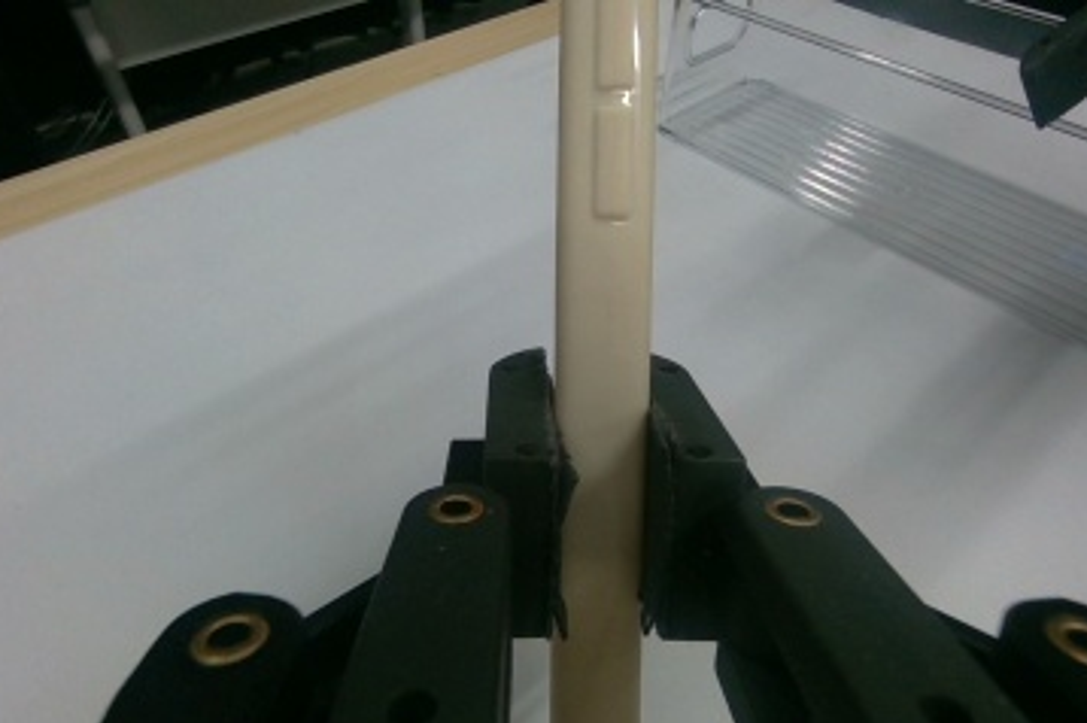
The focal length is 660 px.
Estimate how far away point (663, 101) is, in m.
0.372
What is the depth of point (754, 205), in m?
0.317
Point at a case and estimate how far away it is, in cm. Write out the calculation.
Position in the image: (608, 229)
Opposite edges: (557, 363), (648, 365)
Size in the image = √((648 - 557)² + (365 - 363)²) = 91 px
Real size ≈ 1.2 cm
Distance from the camera = focal length · real size / size in the image = 660 · 1.2 / 91 = 8.7 cm
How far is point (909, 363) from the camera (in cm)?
24.9
